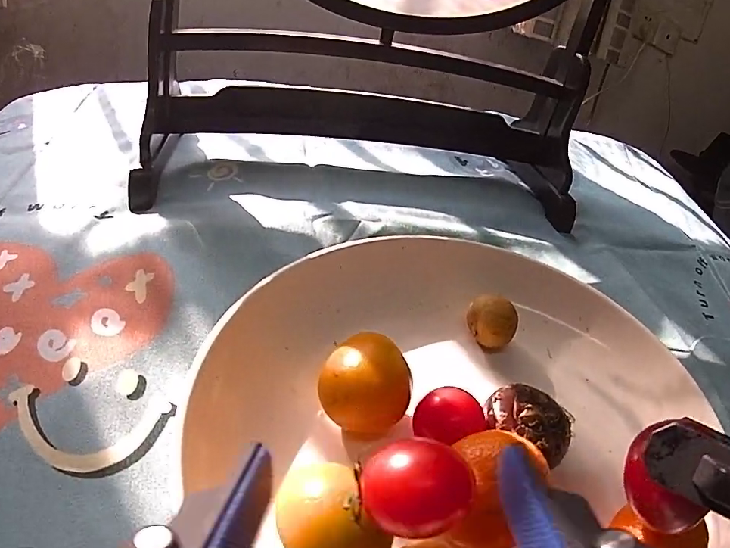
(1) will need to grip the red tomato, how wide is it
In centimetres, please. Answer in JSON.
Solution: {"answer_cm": 3.4}
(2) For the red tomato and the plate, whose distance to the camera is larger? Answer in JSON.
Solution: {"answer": "plate"}
